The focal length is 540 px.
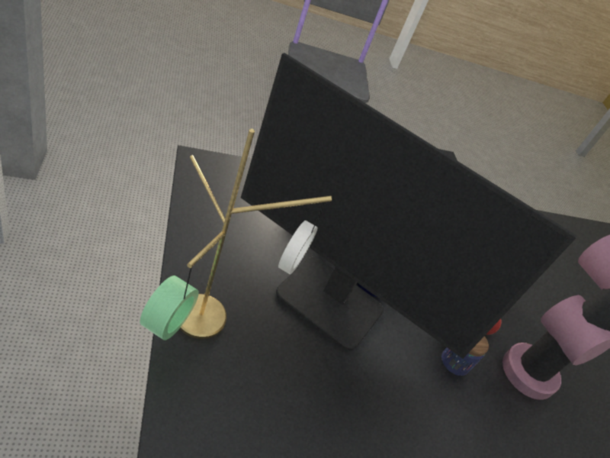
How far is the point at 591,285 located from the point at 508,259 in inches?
32.15

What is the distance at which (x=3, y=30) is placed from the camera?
183.2 centimetres

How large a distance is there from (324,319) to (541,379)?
0.508 metres

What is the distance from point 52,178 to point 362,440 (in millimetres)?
1904

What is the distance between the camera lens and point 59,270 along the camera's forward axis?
2032mm

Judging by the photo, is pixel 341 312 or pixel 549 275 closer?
pixel 341 312

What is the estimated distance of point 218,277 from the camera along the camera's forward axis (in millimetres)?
1187

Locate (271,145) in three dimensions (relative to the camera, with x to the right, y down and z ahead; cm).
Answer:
(-6.8, -17.1, 109.9)

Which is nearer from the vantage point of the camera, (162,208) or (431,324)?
(431,324)

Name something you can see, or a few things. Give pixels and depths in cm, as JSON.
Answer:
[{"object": "monitor", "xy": [390, 219], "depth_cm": 102.3}]

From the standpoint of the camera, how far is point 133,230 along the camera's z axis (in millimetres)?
2271

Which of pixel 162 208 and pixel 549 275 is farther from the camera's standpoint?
pixel 162 208

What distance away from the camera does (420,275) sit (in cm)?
104.7

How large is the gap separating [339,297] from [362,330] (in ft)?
0.297

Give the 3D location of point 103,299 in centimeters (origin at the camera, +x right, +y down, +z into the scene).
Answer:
(-75.4, 26.4, 200.1)

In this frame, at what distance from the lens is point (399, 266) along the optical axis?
3.492 ft

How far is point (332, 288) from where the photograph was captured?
1.215 m

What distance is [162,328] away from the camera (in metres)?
0.909
